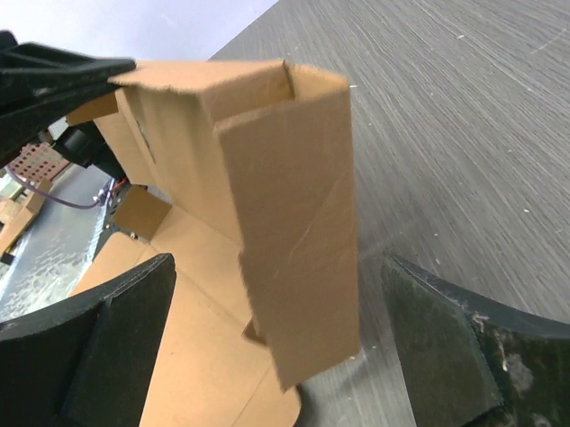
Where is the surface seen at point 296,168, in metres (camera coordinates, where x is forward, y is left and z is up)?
(0.140, -0.005, 0.018)

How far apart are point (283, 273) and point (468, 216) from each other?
0.163 meters

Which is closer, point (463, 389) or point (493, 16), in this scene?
point (463, 389)

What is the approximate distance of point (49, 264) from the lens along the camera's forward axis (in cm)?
70.8

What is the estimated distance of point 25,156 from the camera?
0.999 meters

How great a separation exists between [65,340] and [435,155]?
295 mm

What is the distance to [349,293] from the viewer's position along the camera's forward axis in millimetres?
186

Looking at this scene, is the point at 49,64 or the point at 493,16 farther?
the point at 493,16

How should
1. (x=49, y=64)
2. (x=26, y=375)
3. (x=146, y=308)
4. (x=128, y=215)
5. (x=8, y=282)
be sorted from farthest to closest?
(x=8, y=282) → (x=128, y=215) → (x=49, y=64) → (x=146, y=308) → (x=26, y=375)

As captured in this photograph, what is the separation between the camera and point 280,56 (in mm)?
585

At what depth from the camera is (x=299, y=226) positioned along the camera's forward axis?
15.4 centimetres

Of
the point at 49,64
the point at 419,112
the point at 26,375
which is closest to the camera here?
the point at 26,375

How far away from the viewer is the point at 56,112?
226 mm

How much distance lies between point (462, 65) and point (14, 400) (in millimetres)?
390

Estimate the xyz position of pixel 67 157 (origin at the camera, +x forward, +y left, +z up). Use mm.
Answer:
(588, 368, 94)

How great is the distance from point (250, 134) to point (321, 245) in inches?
2.52

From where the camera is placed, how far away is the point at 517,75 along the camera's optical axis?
11.56 inches

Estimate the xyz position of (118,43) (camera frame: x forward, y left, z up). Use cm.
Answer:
(79.8, 38.0, 38.8)

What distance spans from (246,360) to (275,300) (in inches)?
6.02

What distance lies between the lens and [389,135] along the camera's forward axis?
343 millimetres

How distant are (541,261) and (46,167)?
1.205 meters

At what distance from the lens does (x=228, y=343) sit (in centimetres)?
31.6

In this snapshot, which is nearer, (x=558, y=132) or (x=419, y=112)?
(x=558, y=132)
